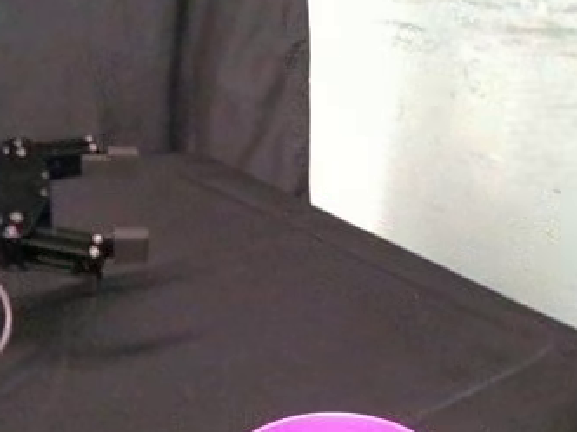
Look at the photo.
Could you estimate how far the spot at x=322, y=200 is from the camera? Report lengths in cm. 122.7 cm.
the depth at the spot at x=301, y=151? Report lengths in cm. 95.2 cm.
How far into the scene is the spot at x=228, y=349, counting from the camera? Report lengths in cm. 43.9 cm.
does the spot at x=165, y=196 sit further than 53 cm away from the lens Yes.
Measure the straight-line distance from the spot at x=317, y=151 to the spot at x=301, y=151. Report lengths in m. 0.259 m.
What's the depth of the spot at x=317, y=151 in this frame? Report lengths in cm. 120.8 cm.
